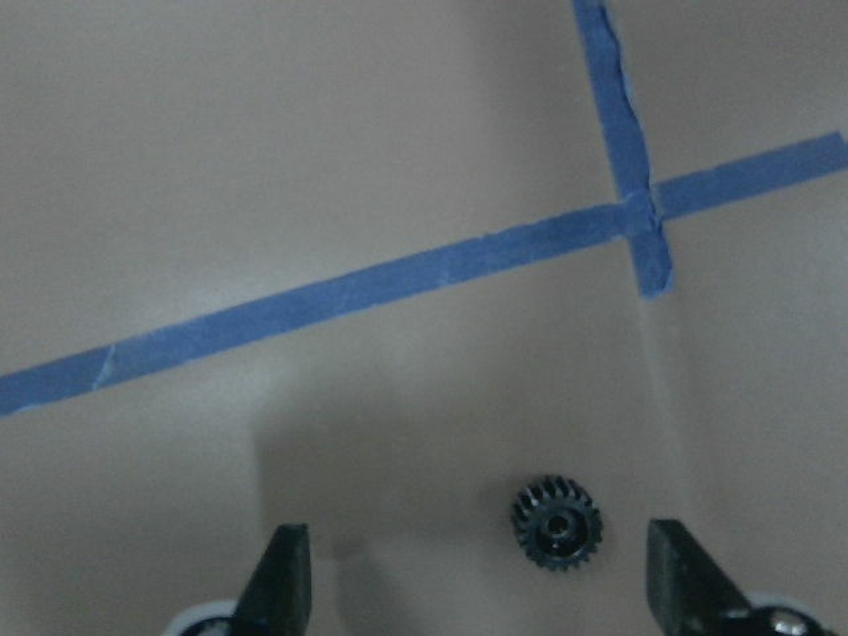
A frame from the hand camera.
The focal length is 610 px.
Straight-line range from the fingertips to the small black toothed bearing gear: 2.2 centimetres.
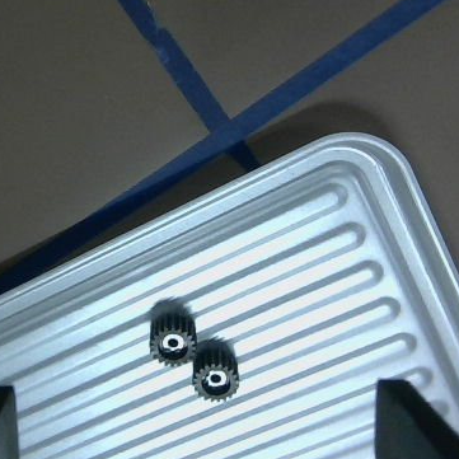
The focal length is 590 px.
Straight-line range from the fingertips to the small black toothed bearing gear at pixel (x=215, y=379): 12.3 centimetres.
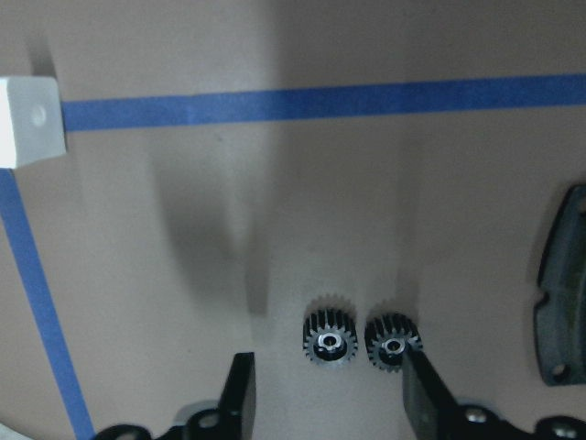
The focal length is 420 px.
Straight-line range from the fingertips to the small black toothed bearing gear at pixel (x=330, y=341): 1.5 centimetres.
